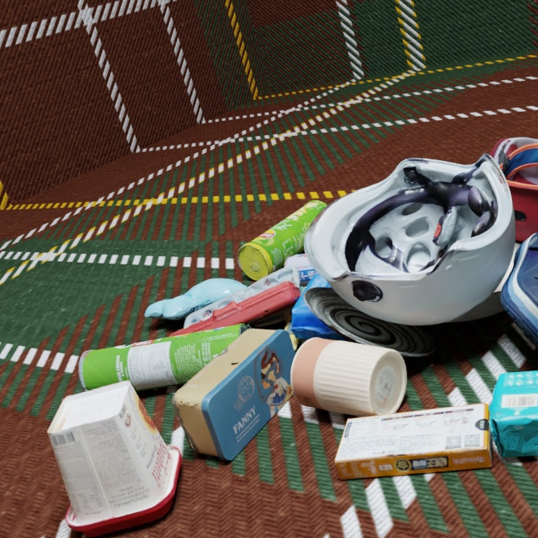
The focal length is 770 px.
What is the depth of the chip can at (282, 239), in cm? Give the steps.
Edges: (239, 263), (327, 205)
Actual span across the view ≈ 19.3 cm
Apparent span = sqrt((327 - 239)^2 + (263 - 205)^2) = 105 px
Distance from the camera = focal length * actual span / apparent span = 770 * 19.3 / 105 = 141.5 cm
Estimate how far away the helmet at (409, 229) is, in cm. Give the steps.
Edges: (304, 240), (515, 240)
Actual span across the view ≈ 26.0 cm
Apparent span = 515 - 304 = 211 px
Distance from the camera = focal length * actual span / apparent span = 770 * 26.0 / 211 = 94.9 cm
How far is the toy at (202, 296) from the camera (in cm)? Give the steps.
Edges: (149, 317), (234, 279)
Actual span across the view ≈ 15.4 cm
Apparent span = sqrt((234 - 149)^2 + (317 - 279)^2) = 93 px
Distance from the camera = focal length * actual span / apparent span = 770 * 15.4 / 93 = 127.5 cm
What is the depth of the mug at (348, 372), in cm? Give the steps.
Edges: (290, 369), (406, 388)
Actual span across the view ≈ 13.3 cm
Apparent span = sqrt((406 - 290)^2 + (388 - 369)^2) = 118 px
Distance from the camera = focal length * actual span / apparent span = 770 * 13.3 / 118 = 86.8 cm
